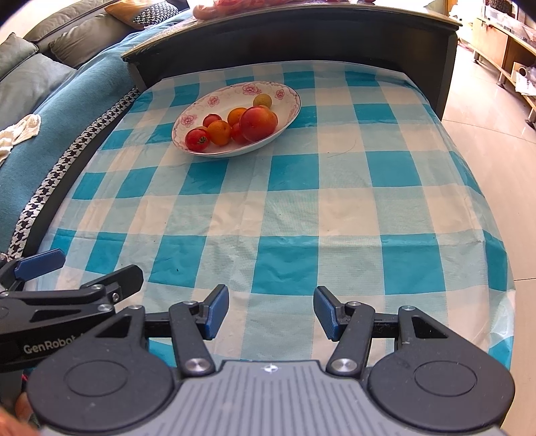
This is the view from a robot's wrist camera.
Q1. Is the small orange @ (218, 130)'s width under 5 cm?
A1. yes

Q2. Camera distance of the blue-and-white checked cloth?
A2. 23.2 cm

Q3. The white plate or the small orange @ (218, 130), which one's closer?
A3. the small orange

